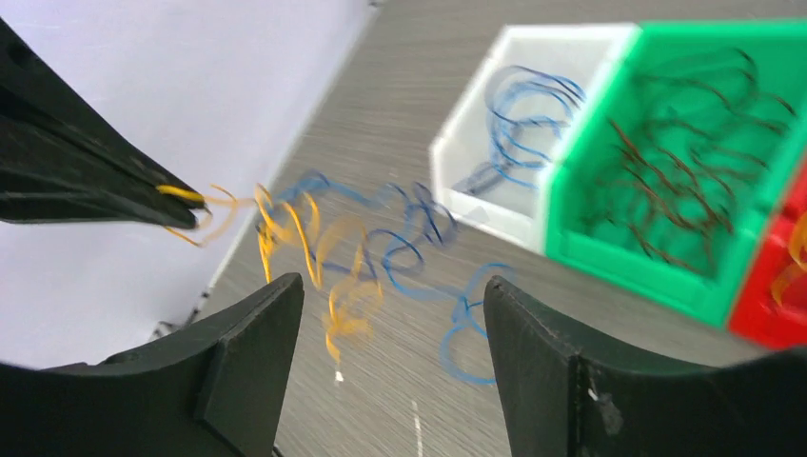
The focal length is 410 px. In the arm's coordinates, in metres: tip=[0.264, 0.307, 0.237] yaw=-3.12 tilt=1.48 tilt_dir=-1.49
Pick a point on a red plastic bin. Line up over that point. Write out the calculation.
Red plastic bin: at (772, 324)
Spot straight below the gripper: (562, 395)
Gap right in the picture ≈ 0.127 m
Gap up in the picture ≈ 0.013 m
Picture right, in the arm's axes = (cos(yaw), sin(yaw)) = (cos(-3.12), sin(-3.12)) = (-1.000, -0.022)
Picture up, in the arm's axes = (-sin(yaw), cos(yaw)) = (0.022, -1.000)
Move = gap right × picture right + gap up × picture up = 0.127 × (-1.000, -0.022) + 0.013 × (0.022, -1.000) = (-0.127, -0.016) m
Goal = tip + move = (0.264, 0.307) + (-0.127, -0.016) = (0.137, 0.291) m
Distance to move = √((-0.127)² + (-0.016)²) = 0.128 m
Lined up to begin with (within 0.02 m)? 0.128 ≥ 0.02, so no
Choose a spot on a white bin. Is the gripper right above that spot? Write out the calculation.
White bin: at (573, 51)
Spot straight below the gripper: (562, 395)
Gap right in the picture ≈ 0.087 m
Gap up in the picture ≈ 0.254 m
Picture right, in the arm's axes = (cos(yaw), sin(yaw)) = (cos(-3.12), sin(-3.12)) = (-1.000, -0.022)
Picture up, in the arm's axes = (-sin(yaw), cos(yaw)) = (0.022, -1.000)
Move = gap right × picture right + gap up × picture up = 0.087 × (-1.000, -0.022) + 0.254 × (0.022, -1.000) = (-0.081, -0.256) m
Goal = tip + move = (0.264, 0.307) + (-0.081, -0.256) = (0.183, 0.051) m
Distance to move = √((-0.081)² + (-0.256)²) = 0.269 m
Lined up (within 0.02 m)? 0.269 ≥ 0.02, so no
